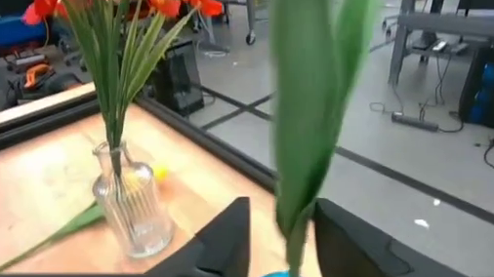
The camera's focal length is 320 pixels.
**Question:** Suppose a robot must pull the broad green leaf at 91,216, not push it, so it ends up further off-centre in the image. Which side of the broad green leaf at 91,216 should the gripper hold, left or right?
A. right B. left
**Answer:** B.

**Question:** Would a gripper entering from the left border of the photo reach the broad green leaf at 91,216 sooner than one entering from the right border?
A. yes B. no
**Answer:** A.

